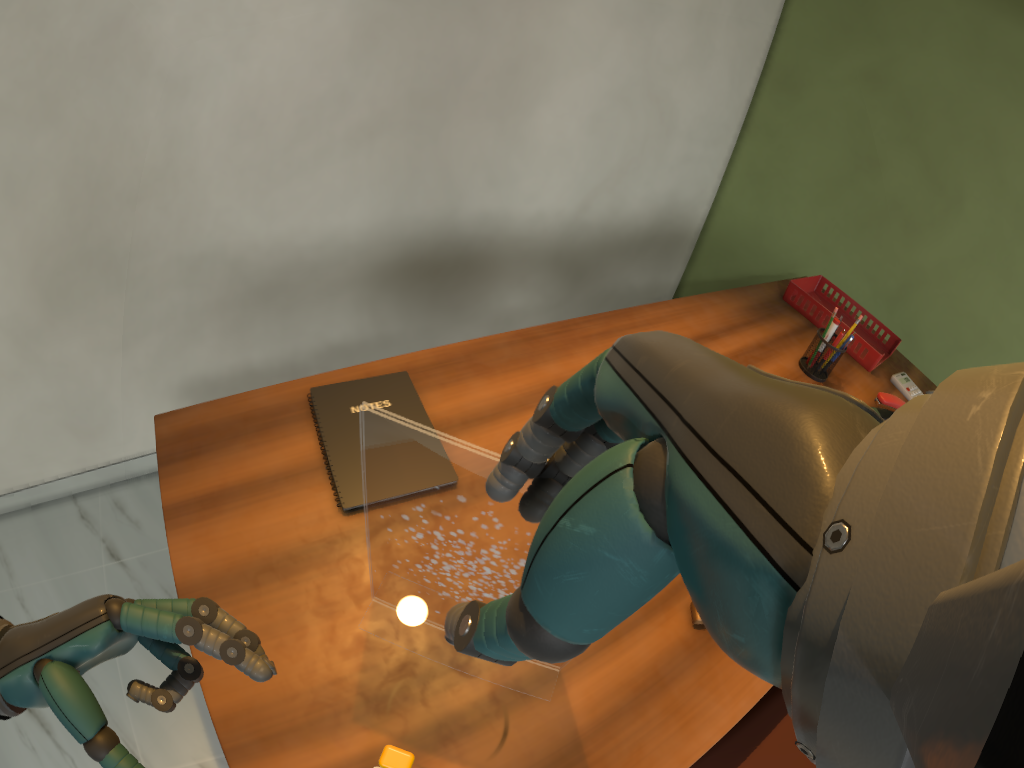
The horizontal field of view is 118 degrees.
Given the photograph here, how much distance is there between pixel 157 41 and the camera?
62.3cm

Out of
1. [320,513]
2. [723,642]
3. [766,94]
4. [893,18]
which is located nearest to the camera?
[723,642]

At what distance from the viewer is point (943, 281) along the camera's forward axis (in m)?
1.174

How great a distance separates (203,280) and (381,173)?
513mm

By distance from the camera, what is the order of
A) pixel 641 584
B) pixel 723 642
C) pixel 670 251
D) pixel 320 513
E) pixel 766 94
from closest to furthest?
pixel 723 642 → pixel 641 584 → pixel 320 513 → pixel 766 94 → pixel 670 251

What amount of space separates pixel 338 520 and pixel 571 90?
124.8 cm

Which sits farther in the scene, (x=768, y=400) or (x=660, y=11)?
(x=660, y=11)

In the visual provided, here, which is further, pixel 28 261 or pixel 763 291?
pixel 763 291

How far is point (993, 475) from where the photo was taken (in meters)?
0.029

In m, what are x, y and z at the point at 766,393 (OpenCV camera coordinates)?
(0.041, 0.002, 0.073)

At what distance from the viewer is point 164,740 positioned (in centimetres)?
74.9

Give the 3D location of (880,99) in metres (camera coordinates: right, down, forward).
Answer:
(1.249, -0.964, 1.162)

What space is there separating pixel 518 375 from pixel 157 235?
0.877 metres

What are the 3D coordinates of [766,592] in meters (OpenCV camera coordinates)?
(0.032, 0.027, 0.054)

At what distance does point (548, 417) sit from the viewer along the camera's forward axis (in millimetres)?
173

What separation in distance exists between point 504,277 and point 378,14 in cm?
91.5

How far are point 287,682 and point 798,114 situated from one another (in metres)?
2.108

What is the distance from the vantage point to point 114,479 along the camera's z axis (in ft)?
3.911

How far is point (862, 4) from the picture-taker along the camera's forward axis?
1.055 m

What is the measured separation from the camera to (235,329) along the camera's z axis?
117.2cm

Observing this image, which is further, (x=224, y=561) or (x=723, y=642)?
(x=224, y=561)

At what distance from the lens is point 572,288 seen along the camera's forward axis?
5.932 feet

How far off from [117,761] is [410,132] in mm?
1237
